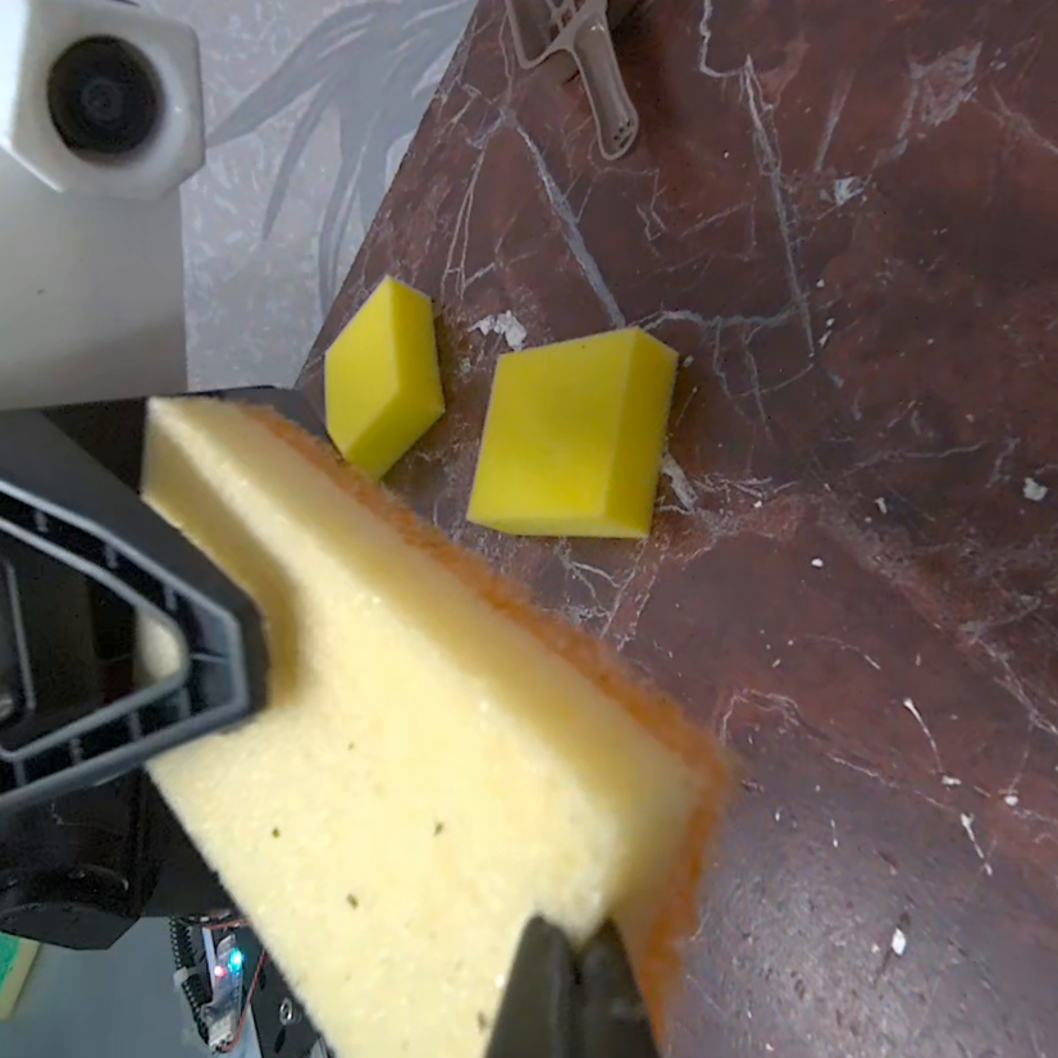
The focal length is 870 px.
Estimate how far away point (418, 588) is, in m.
0.113
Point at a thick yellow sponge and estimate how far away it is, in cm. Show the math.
Location: (578, 401)
Endpoints: (555, 536), (592, 337)
Size in pixels = √((592 - 555)² + (536 - 337)²) = 202 px
True size ≈ 7.4 cm
Depth = focal length · true size / size in pixels = 870 · 7.4 / 202 = 31.9 cm
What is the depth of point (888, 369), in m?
0.271
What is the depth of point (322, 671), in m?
0.120
